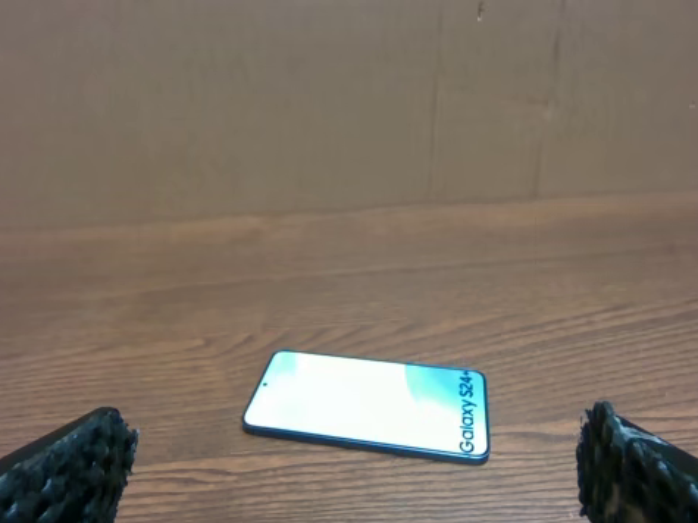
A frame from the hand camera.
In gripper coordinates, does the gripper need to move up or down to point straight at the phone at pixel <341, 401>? Down
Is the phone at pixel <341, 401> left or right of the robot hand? Left
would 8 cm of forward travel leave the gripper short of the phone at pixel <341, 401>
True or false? True
